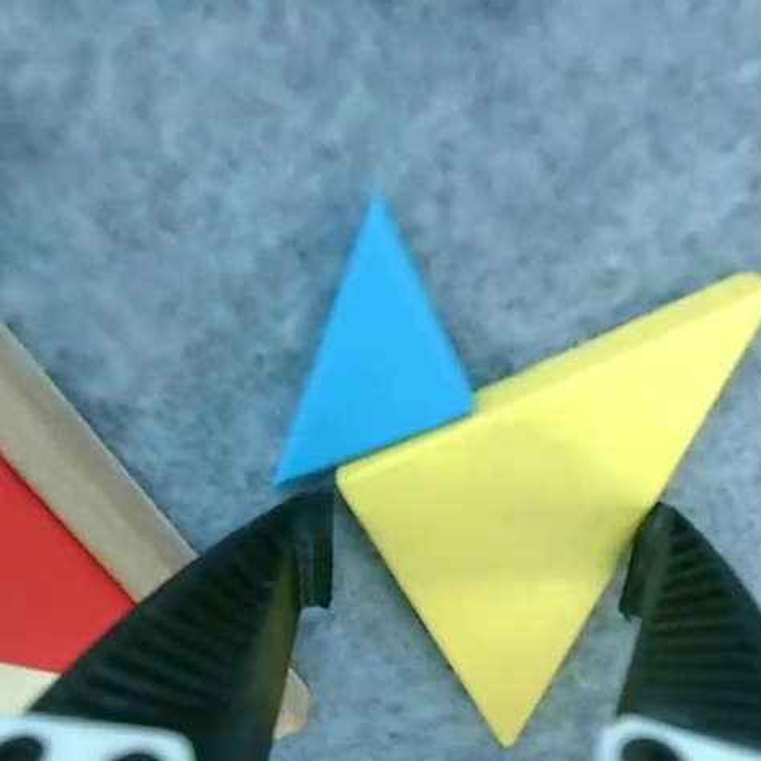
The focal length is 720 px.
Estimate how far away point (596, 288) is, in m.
0.108
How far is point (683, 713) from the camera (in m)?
0.079
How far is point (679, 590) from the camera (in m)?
0.097
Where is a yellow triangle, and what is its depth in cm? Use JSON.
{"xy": [538, 504], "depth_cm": 11.1}
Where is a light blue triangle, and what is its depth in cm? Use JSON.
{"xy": [376, 362], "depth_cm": 10.5}
